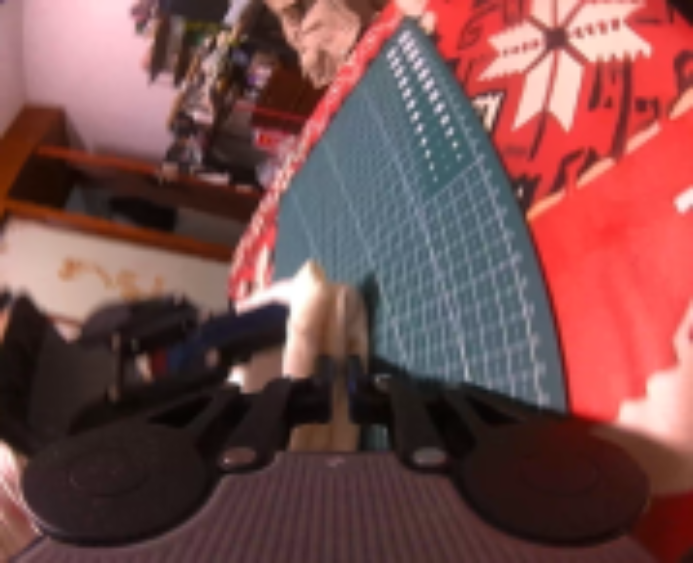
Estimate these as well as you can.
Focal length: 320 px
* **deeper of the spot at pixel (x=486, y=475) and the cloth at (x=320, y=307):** cloth at (x=320, y=307)
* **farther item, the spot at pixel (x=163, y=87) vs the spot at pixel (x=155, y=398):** spot at pixel (x=163, y=87)
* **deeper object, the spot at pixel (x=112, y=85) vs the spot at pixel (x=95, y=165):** spot at pixel (x=95, y=165)
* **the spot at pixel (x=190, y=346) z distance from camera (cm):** 14.9
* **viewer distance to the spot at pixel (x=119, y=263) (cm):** 175.2
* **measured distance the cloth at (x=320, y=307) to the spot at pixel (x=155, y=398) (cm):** 9.5
